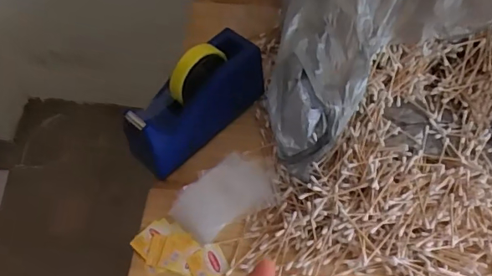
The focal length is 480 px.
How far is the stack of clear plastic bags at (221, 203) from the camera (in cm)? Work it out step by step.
Edges: (183, 227), (265, 167)
True span ≈ 13.1 cm
Span in the image = sqrt((265 - 183)^2 + (227 - 167)^2) = 102 px
Depth = focal length * true span / span in the image = 480 * 13.1 / 102 = 61.6 cm
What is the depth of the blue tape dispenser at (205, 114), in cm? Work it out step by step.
Edges: (134, 155), (258, 48)
True span ≈ 21.8 cm
Span in the image = sqrt((258 - 134)^2 + (155 - 48)^2) = 164 px
Depth = focal length * true span / span in the image = 480 * 21.8 / 164 = 63.8 cm
